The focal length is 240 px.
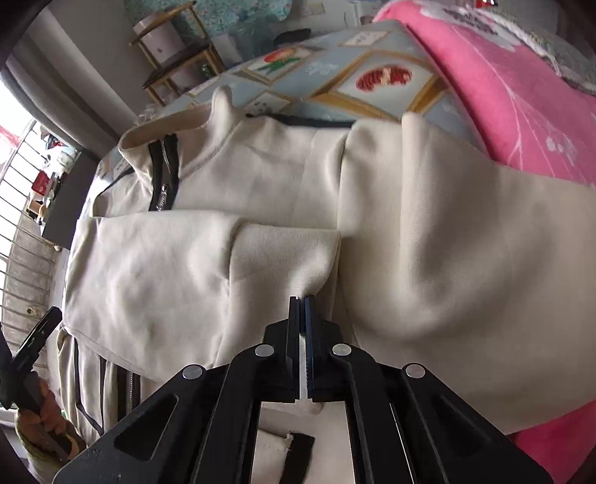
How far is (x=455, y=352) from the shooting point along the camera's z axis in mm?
106

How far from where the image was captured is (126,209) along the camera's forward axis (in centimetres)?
25.8

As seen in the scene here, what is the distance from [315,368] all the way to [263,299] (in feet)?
0.225

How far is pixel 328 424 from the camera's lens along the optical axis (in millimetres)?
109

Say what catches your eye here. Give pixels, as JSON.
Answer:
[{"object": "pink blanket", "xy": [507, 92]}]

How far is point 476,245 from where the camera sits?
0.377ft

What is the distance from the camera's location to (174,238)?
0.177 m

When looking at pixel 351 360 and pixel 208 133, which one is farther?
pixel 208 133

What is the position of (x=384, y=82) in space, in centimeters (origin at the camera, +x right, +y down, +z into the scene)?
(10.5, -19.7, 22.7)

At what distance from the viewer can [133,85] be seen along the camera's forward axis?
1031 millimetres

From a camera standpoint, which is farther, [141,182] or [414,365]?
[141,182]

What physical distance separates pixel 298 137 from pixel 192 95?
0.346 metres

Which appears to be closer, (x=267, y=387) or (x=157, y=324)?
(x=267, y=387)

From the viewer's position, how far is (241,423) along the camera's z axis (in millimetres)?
45

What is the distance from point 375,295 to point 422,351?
46 mm

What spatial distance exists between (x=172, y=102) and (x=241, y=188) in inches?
16.39

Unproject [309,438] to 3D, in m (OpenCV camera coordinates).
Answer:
(0.007, 0.122, 0.108)

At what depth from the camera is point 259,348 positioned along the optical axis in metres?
0.077
